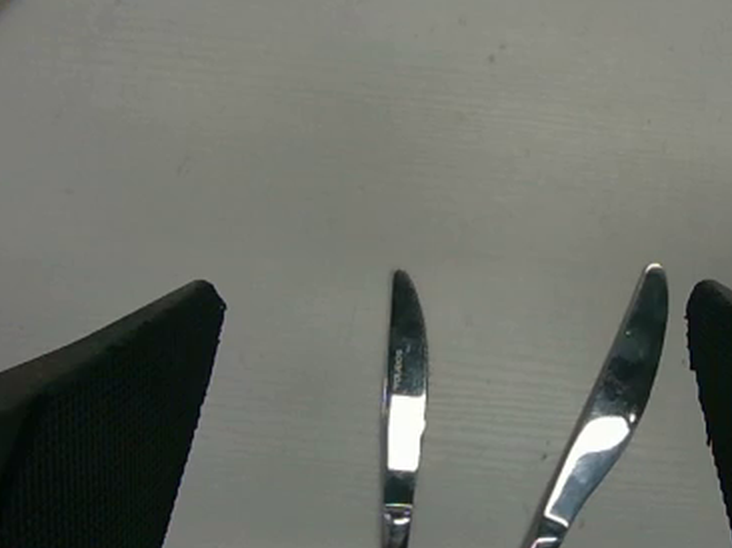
point (x=581, y=489) to the straight knife at pixel (x=405, y=423) dist (mm)	76
point (x=279, y=519) to the slanted knife at pixel (x=605, y=393) dist (mm)	135
point (x=239, y=359) to point (x=57, y=23) dist (mm)	140
point (x=491, y=267) to point (x=191, y=111) dist (mm)	128
the straight knife at pixel (x=405, y=423) z-depth (mm)	309
sensor-to-point (x=109, y=475) distance (mm)	117
the slanted knife at pixel (x=605, y=393) distance to camera (mm)	309
